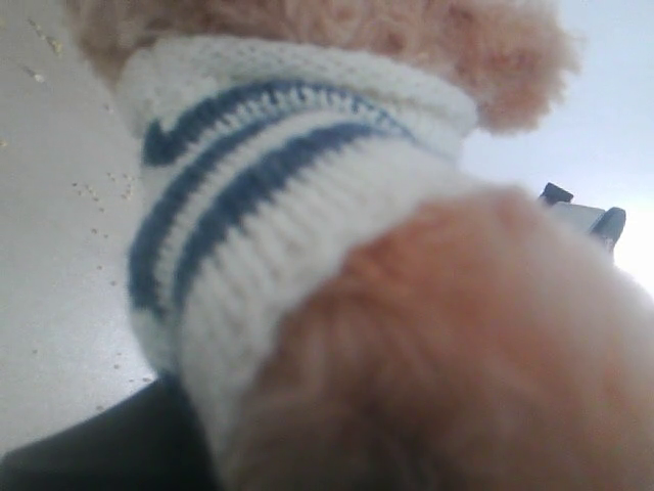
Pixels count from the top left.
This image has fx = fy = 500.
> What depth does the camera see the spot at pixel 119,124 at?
Around 20.0 centimetres
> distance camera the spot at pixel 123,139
Around 20.3 centimetres
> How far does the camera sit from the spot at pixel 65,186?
Around 17.8 centimetres
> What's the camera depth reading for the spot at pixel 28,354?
Around 16.6 centimetres
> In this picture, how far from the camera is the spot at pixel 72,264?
Around 18.2 centimetres
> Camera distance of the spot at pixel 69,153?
Around 17.9 centimetres
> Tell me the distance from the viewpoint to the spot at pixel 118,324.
Around 20.5 centimetres
